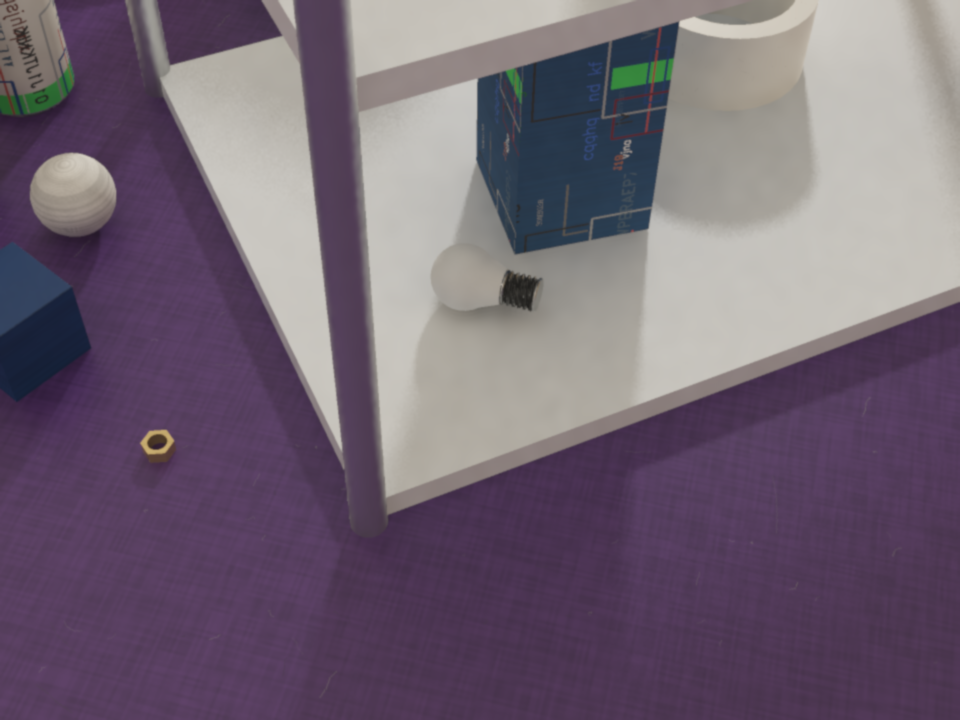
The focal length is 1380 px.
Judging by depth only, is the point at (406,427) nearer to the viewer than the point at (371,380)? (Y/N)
N

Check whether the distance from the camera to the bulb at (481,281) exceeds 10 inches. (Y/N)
Y

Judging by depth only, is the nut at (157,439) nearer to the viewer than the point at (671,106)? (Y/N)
Y

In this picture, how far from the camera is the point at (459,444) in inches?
23.7 inches

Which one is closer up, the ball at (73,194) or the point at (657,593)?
the point at (657,593)

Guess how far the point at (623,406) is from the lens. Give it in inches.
24.3 inches

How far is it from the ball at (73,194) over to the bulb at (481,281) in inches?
8.2 inches

